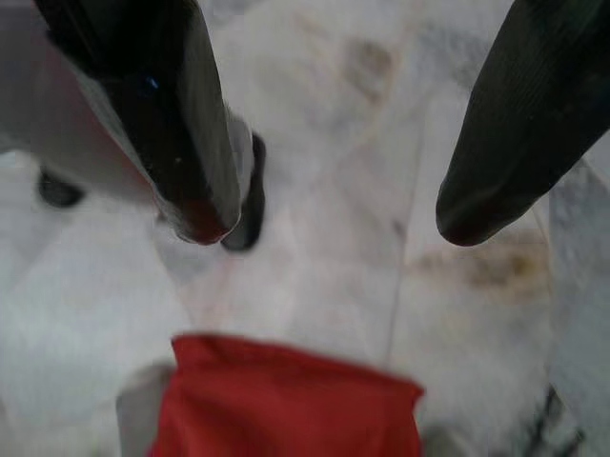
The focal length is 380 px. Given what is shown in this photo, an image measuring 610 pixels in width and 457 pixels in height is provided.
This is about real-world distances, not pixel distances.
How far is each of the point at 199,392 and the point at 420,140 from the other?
1.705 ft

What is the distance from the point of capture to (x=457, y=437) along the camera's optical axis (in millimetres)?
597

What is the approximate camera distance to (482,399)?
608 millimetres

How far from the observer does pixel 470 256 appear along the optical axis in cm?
63.5

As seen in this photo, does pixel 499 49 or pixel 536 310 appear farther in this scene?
pixel 536 310

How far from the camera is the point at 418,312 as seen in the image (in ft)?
2.029

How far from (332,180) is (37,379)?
55.5cm

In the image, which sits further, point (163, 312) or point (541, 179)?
point (163, 312)

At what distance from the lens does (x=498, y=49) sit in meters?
0.072

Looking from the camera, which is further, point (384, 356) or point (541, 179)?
point (384, 356)

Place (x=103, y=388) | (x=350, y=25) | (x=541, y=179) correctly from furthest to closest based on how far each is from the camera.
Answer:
(x=350, y=25) > (x=103, y=388) > (x=541, y=179)

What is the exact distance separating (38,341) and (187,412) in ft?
1.014

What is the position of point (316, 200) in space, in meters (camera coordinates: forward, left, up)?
(0.626, -0.015, 0.054)

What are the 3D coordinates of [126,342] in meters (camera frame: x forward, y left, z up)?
(0.582, 0.283, -0.171)

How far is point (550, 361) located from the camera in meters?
0.622

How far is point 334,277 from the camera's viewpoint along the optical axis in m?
0.615

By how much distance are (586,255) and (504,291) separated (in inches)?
6.46

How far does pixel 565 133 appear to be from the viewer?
60 mm

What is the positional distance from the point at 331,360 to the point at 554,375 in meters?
0.378

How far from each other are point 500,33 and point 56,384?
0.707 meters

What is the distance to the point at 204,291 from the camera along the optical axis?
0.597m

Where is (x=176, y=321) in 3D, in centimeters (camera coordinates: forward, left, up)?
(59.0, 20.6, -13.9)

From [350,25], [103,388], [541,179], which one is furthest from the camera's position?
[350,25]
